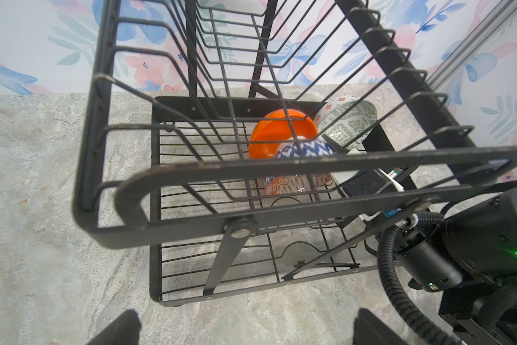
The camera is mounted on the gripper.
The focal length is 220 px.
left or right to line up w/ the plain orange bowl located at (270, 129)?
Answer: right
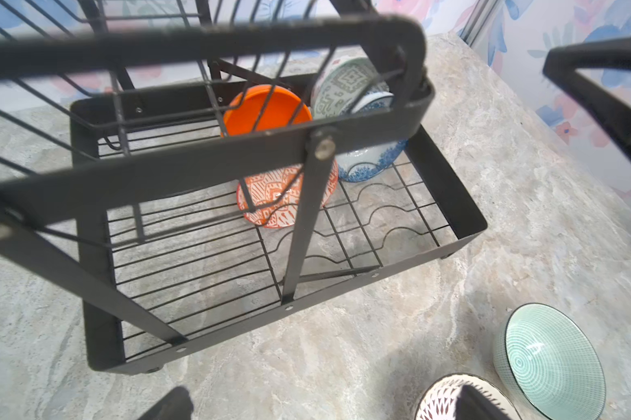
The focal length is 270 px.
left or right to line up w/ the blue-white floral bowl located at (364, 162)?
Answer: right
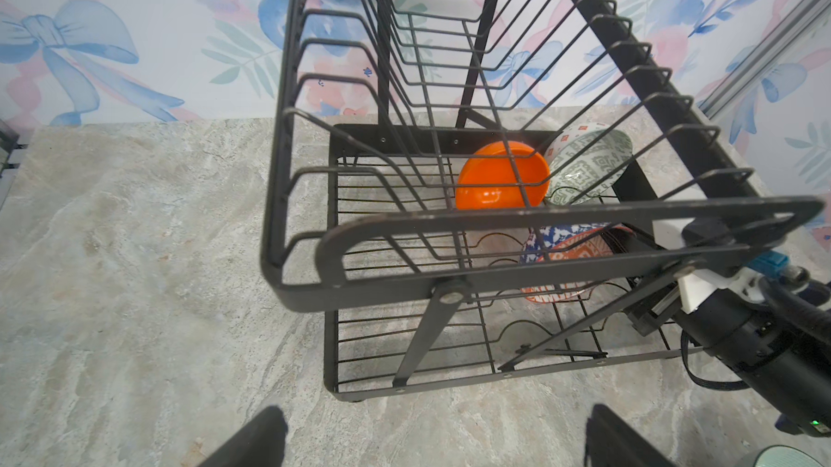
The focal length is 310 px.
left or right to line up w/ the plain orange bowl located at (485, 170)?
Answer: right
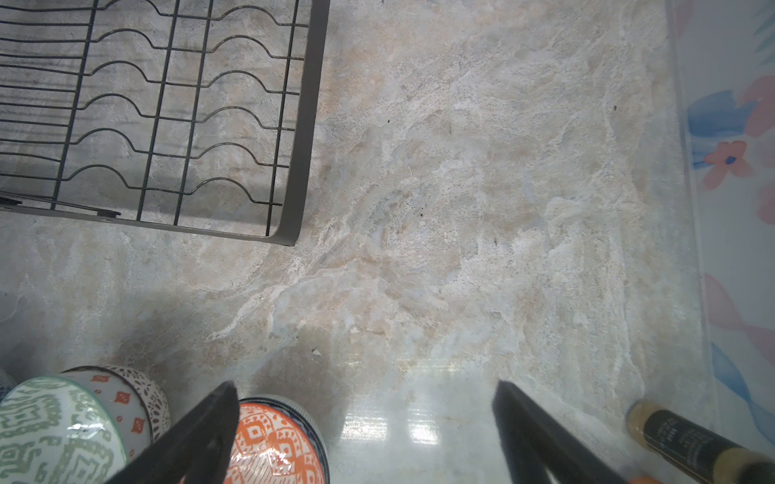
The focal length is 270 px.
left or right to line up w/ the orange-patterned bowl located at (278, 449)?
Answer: left
